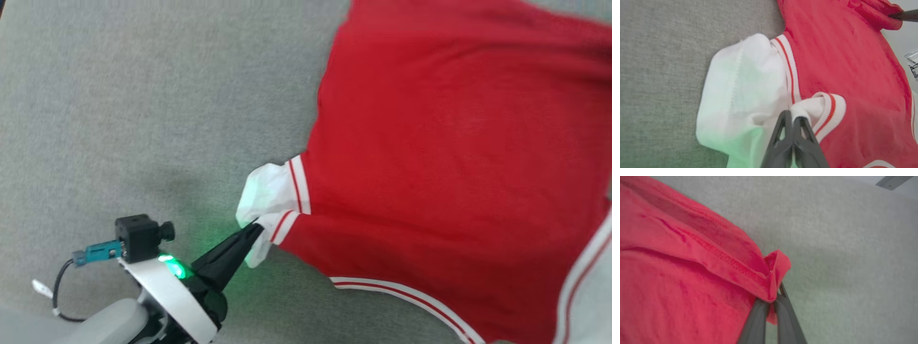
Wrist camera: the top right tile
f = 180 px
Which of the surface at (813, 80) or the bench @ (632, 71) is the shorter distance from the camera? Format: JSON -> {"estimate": "bench @ (632, 71)"}
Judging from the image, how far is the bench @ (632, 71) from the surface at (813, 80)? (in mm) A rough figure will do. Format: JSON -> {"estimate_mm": 131}
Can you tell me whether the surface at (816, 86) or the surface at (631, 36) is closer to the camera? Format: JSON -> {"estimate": "surface at (631, 36)"}
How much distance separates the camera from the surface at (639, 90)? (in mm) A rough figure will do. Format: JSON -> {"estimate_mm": 111}
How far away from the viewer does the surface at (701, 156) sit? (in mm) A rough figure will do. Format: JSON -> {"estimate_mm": 115}
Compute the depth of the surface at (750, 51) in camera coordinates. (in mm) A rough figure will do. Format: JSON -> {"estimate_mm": 132}
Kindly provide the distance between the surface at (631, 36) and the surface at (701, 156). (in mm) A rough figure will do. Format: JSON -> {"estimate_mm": 84}
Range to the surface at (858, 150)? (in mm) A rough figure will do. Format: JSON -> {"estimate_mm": 168}
